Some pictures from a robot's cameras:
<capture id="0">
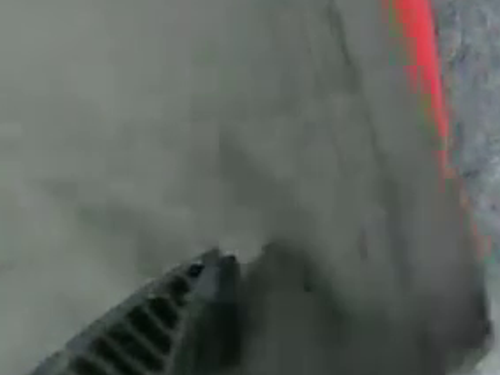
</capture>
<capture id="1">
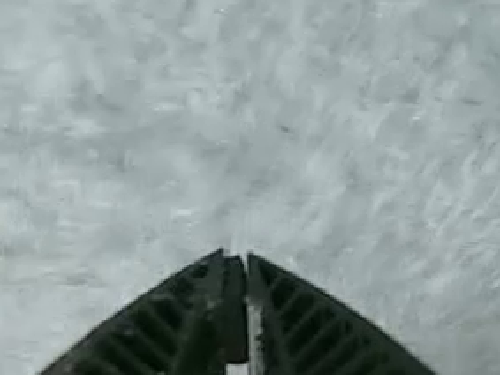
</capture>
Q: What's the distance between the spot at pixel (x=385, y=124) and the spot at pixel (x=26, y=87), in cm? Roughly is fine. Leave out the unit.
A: 10
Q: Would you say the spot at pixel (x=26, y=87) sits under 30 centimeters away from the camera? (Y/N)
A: Y.
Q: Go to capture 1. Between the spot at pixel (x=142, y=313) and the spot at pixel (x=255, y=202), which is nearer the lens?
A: spot at pixel (x=142, y=313)
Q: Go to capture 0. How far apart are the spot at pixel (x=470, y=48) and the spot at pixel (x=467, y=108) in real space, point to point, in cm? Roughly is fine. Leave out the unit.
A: 2
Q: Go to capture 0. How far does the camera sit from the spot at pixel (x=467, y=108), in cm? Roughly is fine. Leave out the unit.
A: 25
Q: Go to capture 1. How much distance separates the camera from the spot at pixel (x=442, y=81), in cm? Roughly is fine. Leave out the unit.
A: 22
